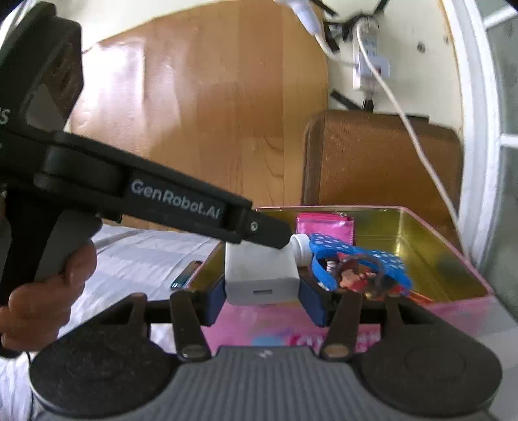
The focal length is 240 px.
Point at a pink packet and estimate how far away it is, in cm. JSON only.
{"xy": [337, 225], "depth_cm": 36.6}
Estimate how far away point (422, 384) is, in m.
0.037
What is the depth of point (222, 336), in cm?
18.8
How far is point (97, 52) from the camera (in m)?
0.425
